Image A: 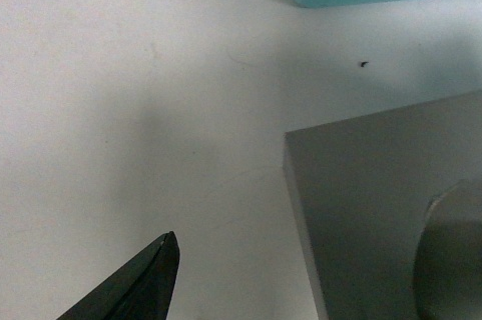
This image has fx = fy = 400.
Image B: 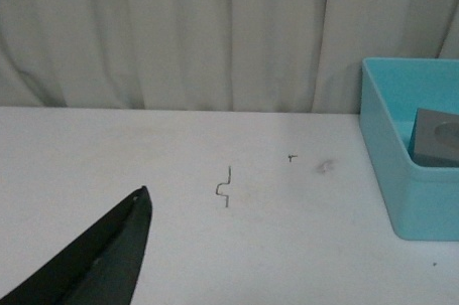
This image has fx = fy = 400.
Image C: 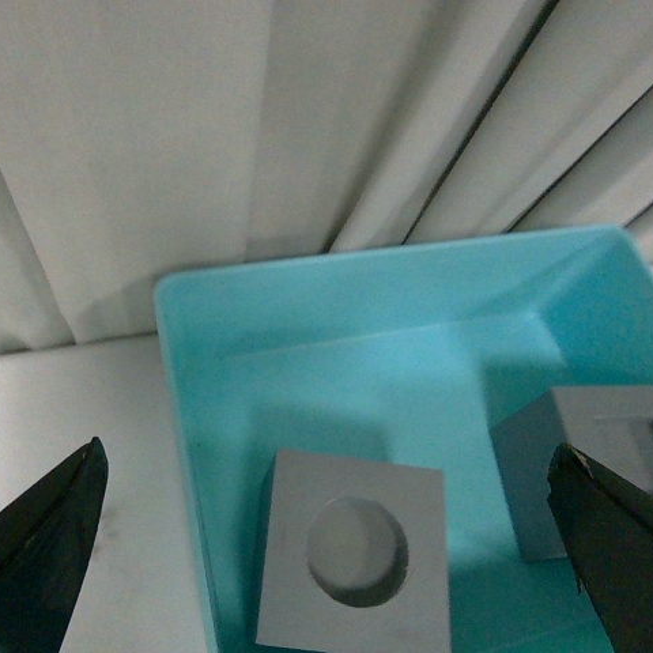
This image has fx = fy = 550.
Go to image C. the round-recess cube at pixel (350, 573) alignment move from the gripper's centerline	right: 3.2 centimetres; down: 16.3 centimetres
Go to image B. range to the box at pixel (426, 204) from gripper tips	31.9 centimetres
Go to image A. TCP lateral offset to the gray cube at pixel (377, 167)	right: 1.0 centimetres
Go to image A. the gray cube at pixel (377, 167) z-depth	9.4 centimetres
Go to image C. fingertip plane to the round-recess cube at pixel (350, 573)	9.2 centimetres
